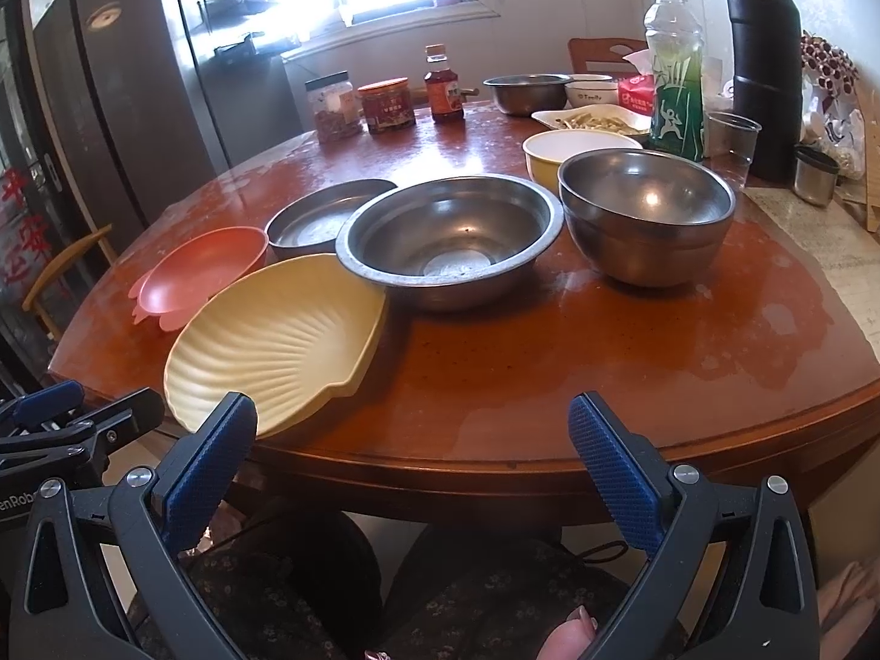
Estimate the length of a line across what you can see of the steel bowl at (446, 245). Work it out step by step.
Physical span: about 12.8 cm
Opposite edges: (341, 262), (561, 226)
Apparent span = sqrt((561 - 341)^2 + (262 - 226)^2) = 223 px
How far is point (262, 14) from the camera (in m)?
1.129
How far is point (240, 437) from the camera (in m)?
0.095
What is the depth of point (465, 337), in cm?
20.7
